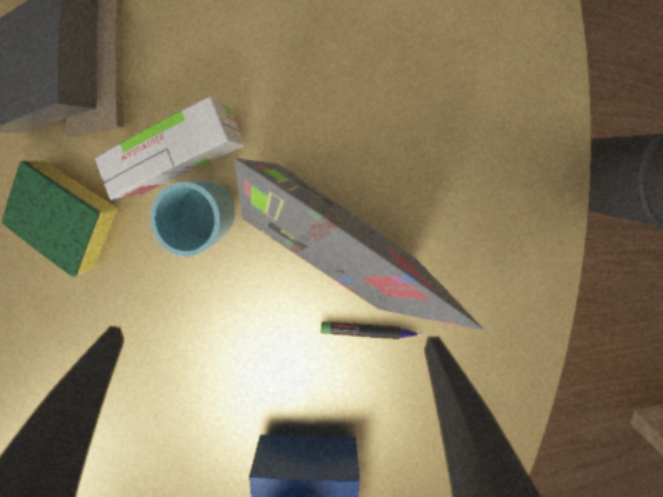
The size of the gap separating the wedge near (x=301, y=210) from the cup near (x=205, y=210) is 0.7 cm.
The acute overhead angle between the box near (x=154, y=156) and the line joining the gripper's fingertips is 23 deg.
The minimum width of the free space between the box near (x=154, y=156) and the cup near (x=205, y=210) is 0.9 cm.
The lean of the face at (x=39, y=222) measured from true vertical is 90 deg.
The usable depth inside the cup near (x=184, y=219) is 4.7 cm.
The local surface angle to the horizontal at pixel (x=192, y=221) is 1 deg.
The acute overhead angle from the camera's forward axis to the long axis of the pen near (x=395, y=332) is 82 deg.
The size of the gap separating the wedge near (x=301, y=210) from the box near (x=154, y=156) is 3.0 cm.
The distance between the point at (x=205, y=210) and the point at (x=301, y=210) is 16.1 cm.
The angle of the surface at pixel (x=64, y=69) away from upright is 13 deg.
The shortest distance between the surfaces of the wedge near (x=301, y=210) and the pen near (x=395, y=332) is 1.3 cm.
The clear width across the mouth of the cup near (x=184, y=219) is 4.4 cm.
